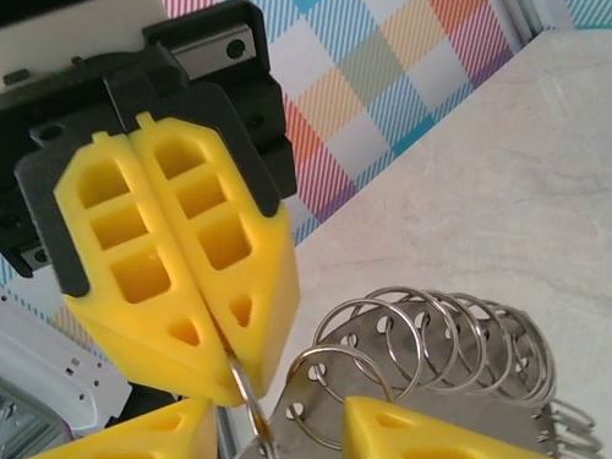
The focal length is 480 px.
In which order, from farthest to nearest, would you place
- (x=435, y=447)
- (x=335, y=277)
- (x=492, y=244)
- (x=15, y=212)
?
(x=335, y=277) > (x=492, y=244) > (x=15, y=212) > (x=435, y=447)

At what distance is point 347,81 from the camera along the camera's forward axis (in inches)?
30.22

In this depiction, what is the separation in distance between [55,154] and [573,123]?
61.6cm

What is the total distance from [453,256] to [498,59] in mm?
465

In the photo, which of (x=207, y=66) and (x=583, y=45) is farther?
(x=583, y=45)

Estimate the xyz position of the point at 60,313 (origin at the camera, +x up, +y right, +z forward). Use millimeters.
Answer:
(-136, -396, 742)

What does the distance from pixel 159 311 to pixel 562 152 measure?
0.576 metres

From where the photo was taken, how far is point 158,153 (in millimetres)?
109

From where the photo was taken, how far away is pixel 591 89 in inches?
24.08

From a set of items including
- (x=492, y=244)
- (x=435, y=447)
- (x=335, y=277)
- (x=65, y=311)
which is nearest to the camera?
(x=435, y=447)

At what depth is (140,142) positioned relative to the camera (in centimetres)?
10.9

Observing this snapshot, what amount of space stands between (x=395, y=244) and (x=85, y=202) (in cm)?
54.7

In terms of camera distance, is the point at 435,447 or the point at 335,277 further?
the point at 335,277

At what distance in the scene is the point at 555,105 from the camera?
2.067 ft

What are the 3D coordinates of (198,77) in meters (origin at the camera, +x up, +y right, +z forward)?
(0.046, -0.032, 0.144)

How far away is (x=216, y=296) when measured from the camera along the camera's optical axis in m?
0.097

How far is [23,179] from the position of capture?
10.3 centimetres

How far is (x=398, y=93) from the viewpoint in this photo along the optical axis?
80.6 centimetres

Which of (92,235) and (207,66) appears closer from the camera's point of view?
(92,235)

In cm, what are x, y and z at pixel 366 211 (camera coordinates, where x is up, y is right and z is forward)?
(2.7, 8.8, 72.0)

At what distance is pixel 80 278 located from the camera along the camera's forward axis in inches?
3.74

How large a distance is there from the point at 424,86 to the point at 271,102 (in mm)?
717

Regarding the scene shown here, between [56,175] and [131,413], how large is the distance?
1.391ft
